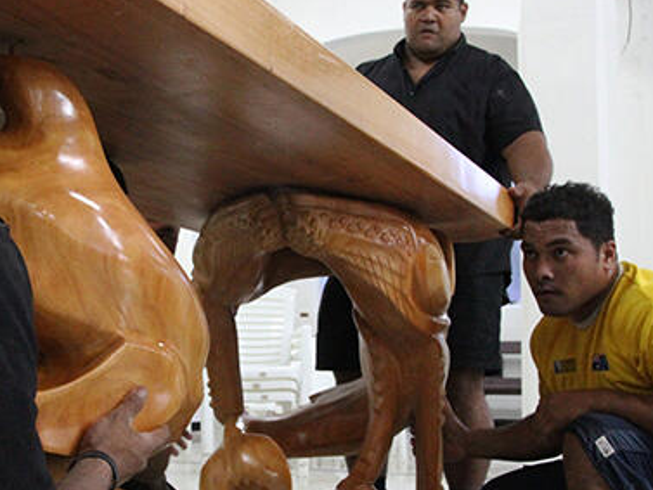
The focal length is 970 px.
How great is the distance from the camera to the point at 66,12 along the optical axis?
0.97 metres

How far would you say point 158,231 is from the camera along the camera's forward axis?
202 cm

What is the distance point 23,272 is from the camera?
664mm

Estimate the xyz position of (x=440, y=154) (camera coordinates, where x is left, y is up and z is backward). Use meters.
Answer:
(-0.19, 0.15, -1.63)

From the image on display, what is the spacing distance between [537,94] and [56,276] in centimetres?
348

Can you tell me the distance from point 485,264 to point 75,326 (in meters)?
1.61

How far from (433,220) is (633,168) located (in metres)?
3.51

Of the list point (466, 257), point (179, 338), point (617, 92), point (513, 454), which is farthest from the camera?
point (617, 92)

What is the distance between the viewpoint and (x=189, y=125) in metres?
1.31

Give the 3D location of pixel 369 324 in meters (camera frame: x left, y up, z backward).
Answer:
(-0.08, -0.15, -1.86)

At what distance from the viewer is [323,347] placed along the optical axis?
98.5 inches

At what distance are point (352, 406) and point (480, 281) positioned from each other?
525 millimetres

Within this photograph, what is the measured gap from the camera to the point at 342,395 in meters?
2.12

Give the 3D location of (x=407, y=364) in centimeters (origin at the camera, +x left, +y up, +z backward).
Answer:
(-16, -23, -186)

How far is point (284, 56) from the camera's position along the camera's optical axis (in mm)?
1151

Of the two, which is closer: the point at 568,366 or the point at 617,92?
the point at 568,366

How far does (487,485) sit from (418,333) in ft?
1.23

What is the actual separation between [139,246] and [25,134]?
0.17 metres

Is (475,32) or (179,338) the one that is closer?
(179,338)

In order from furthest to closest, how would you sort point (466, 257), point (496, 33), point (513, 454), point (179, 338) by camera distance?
point (496, 33) > point (466, 257) > point (513, 454) > point (179, 338)

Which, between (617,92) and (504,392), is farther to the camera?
(504,392)

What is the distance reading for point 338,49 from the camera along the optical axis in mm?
7064

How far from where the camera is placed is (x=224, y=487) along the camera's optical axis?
1.73 m
